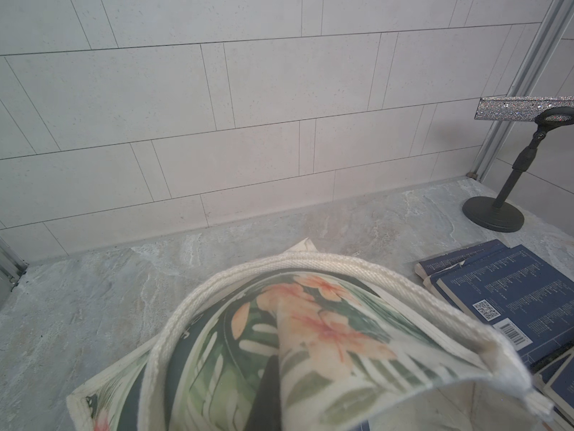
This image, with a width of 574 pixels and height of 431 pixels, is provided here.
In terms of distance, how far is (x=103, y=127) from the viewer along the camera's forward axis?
42.0 cm

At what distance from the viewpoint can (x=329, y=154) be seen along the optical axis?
565 mm

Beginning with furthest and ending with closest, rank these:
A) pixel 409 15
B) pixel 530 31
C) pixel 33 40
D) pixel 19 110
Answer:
pixel 530 31 > pixel 409 15 > pixel 19 110 > pixel 33 40

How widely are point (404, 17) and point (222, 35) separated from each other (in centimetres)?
33.5

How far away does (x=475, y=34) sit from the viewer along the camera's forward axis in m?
0.511

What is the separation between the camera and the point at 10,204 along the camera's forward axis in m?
0.439

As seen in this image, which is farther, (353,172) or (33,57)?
(353,172)

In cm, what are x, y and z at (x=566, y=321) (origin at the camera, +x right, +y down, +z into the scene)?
(39.7, 14.1, 33.4)

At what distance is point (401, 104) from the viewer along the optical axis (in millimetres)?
548

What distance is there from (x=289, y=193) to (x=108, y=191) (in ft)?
1.246

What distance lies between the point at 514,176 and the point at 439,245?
0.218m

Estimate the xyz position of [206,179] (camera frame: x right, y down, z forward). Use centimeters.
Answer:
(-17.5, -7.1, 52.1)

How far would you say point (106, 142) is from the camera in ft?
1.422

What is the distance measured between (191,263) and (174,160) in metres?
0.196

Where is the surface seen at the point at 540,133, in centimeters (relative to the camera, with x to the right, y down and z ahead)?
(48.2, -14.4, 46.1)

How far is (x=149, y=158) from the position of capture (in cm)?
46.6

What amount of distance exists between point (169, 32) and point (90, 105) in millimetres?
171

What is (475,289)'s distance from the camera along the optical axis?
1.234ft

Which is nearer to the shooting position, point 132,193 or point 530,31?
point 132,193

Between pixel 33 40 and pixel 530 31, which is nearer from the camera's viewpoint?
pixel 33 40

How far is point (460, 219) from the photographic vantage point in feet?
1.809

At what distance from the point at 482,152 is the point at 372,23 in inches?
19.42

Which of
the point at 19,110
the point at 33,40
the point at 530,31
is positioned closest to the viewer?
the point at 33,40
